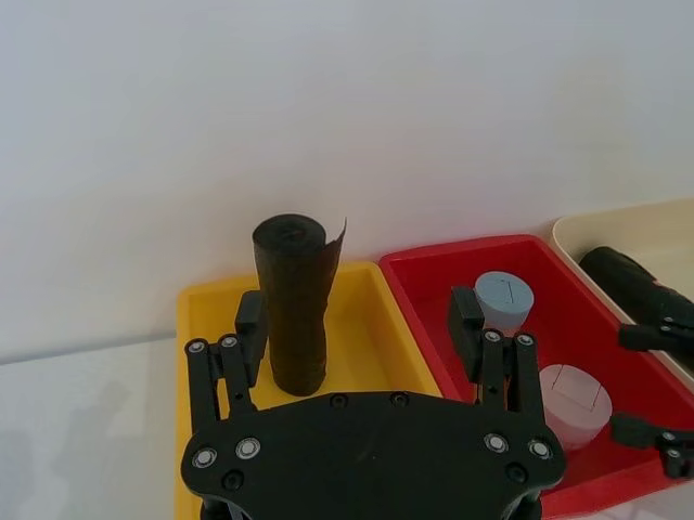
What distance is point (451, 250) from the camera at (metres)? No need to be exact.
0.43 metres

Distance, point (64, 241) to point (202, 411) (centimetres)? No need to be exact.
28 centimetres

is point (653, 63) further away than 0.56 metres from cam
no

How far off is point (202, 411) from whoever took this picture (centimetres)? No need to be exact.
12 centimetres

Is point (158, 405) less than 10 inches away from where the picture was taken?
no

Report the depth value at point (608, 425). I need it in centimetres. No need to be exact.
35 centimetres

